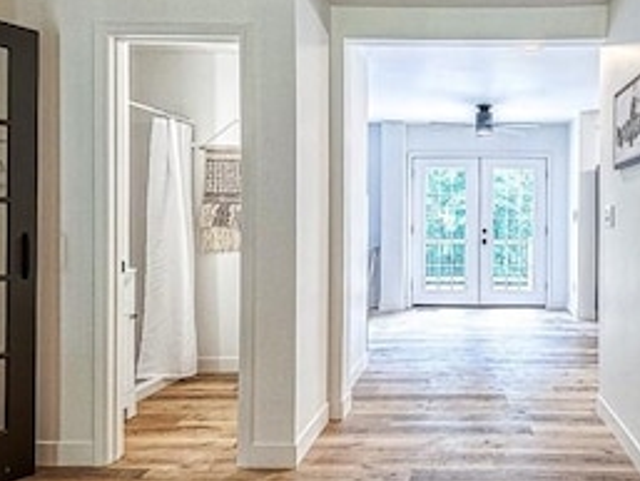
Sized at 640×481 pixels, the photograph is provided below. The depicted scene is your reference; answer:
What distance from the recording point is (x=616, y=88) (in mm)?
4084

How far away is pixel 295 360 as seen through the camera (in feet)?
12.5

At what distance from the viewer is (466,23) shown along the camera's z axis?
14.7ft

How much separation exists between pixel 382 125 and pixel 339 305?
254 inches

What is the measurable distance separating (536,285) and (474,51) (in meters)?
5.49

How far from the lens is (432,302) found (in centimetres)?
1097

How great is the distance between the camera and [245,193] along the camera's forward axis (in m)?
3.82

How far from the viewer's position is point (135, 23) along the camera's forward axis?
395 cm

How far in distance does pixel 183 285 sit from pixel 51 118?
6.91 ft

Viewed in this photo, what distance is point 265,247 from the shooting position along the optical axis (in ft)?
12.5

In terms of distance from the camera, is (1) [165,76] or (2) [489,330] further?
(2) [489,330]

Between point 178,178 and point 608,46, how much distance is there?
3132mm

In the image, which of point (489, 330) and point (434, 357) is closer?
point (434, 357)

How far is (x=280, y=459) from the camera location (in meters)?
3.79

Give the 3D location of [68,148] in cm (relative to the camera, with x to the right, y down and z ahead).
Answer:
(-116, -44, 400)

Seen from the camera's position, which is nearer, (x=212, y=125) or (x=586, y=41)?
(x=586, y=41)

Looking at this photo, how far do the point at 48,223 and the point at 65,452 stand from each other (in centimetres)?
109

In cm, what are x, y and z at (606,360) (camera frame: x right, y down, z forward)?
(169, 71, 438)

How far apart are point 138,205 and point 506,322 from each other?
16.0 feet

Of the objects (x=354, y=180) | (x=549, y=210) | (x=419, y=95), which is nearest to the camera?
(x=354, y=180)

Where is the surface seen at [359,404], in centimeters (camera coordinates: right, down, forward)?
(28, 105, 506)

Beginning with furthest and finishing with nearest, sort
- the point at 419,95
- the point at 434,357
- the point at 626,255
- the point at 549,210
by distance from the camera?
the point at 549,210 > the point at 419,95 > the point at 434,357 > the point at 626,255

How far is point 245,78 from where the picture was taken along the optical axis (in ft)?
12.6
